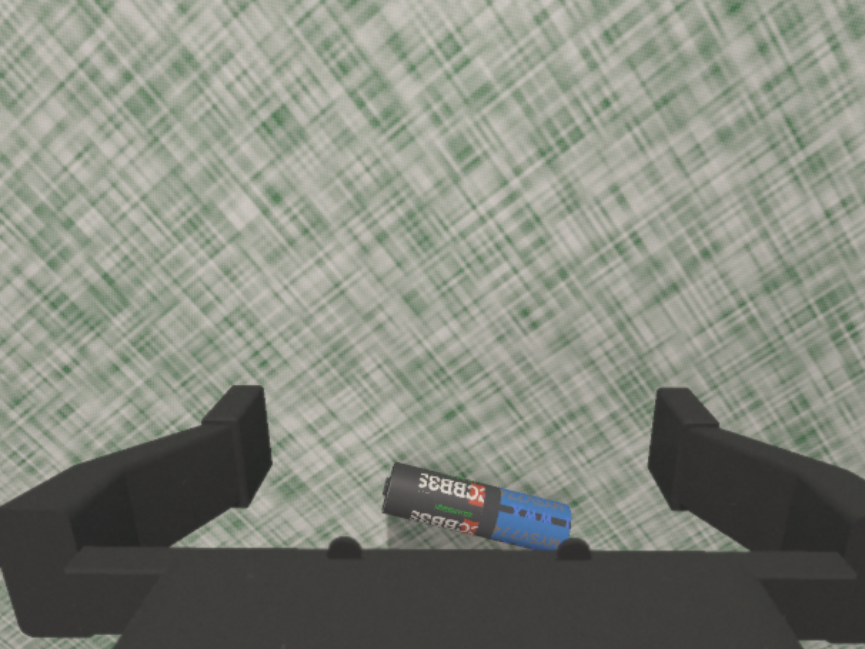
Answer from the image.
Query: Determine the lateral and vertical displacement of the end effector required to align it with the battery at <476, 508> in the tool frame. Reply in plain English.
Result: Depth aside, aligning with the battery at <476, 508> needs a move of 6 millimetres to the right and 53 millimetres down.
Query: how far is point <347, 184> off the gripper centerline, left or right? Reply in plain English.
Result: The left-right offset of point <347, 184> with respect to the end effector is 35 millimetres to the left.
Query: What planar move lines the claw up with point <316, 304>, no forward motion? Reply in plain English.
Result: The gripper is lined up with point <316, 304> once it moves 48 millimetres to the left and 14 millimetres up.
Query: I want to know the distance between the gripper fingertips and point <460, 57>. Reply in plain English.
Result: The straight-line distance between the gripper tips and point <460, 57> is 107 millimetres.
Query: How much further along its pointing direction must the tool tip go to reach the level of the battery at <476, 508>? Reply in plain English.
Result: Only counting the approach direction, the battery at <476, 508> is forward of the fingertip plane by 43 millimetres.
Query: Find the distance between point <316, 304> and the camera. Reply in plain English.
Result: The range from the camera to point <316, 304> is 198 millimetres.
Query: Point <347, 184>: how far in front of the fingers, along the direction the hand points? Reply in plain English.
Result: In the gripper's forward direction, the gap from the tips to point <347, 184> measures 60 millimetres.
